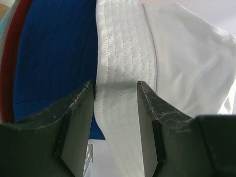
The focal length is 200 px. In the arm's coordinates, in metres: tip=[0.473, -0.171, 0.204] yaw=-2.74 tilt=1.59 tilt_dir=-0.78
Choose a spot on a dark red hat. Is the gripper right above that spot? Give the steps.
Dark red hat: pixel (15, 45)
Spot straight below the gripper: (112, 84)
Offset right in the picture: about -0.032 m
Offset up in the picture: about 0.010 m
Picture right, in the arm's axes = (cos(yaw), sin(yaw)) = (cos(-2.74), sin(-2.74)) = (-0.920, -0.391)
Picture up, in the arm's axes = (-sin(yaw), cos(yaw)) = (0.391, -0.920)
Move = offset right * picture right + offset up * picture up = -0.032 * (-0.920, -0.391) + 0.010 * (0.391, -0.920) = (0.033, 0.003) m
Target = tip + move = (0.473, -0.171) + (0.033, 0.003) = (0.506, -0.168) m
Length of the move = sqrt(0.033^2 + 0.003^2) = 0.033 m
Lined up (within 0.02 m)? 0.033 >= 0.02, so no
